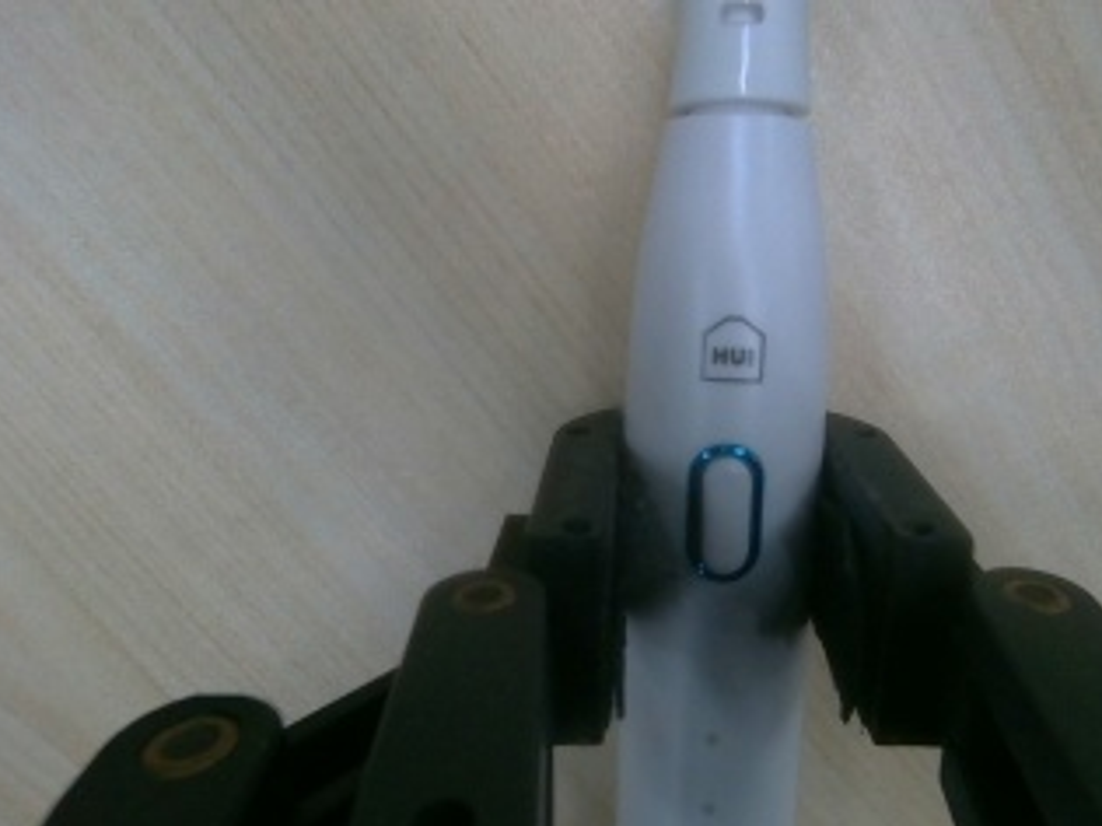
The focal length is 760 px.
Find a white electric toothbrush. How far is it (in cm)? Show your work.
Location: (729, 348)
Opposite edges: (627, 419), (823, 421)
Span in pixels = √((823 − 627)² + (421 − 419)²) = 196 px
Actual span ≈ 2.2 cm
Distance from the camera = focal length × actual span ÷ span in pixels = 760 × 2.2 ÷ 196 = 8.5 cm
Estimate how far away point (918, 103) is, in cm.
10.2
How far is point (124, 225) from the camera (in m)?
0.10
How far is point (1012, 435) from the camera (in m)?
0.12
